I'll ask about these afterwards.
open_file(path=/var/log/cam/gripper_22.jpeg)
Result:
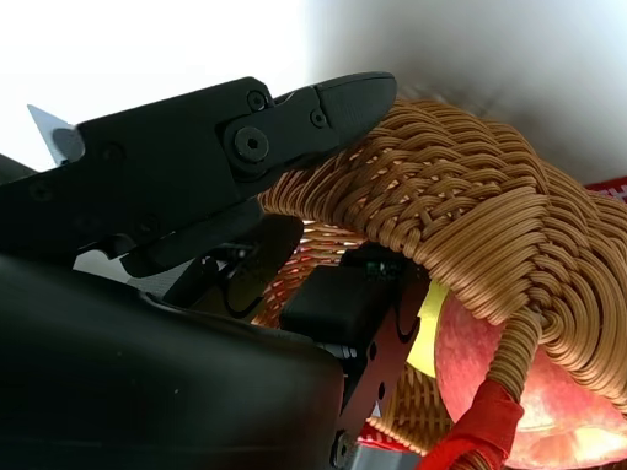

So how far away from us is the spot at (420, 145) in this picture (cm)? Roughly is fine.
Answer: 15 centimetres
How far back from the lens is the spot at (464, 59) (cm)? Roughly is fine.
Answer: 18 centimetres
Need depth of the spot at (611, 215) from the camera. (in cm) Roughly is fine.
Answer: 15 centimetres
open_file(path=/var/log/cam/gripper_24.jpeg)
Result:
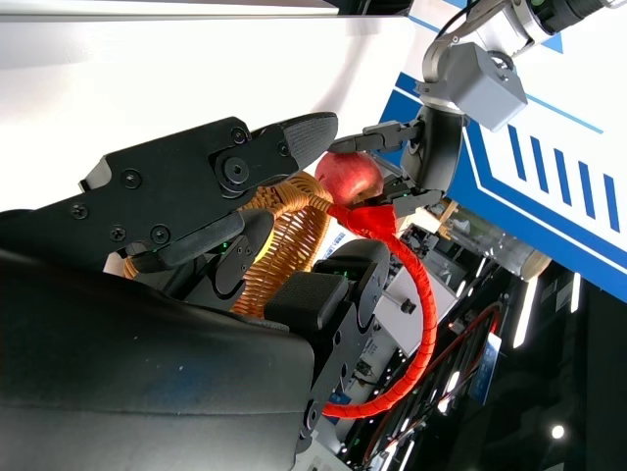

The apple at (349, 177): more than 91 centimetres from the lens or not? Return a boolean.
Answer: False
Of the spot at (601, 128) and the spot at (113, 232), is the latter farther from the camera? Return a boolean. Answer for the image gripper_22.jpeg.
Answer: False
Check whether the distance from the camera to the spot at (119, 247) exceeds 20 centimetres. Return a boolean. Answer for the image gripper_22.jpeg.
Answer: False
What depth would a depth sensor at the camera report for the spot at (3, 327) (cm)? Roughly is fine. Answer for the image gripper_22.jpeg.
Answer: 6 centimetres
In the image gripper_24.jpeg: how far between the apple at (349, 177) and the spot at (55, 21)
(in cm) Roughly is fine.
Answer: 28 centimetres
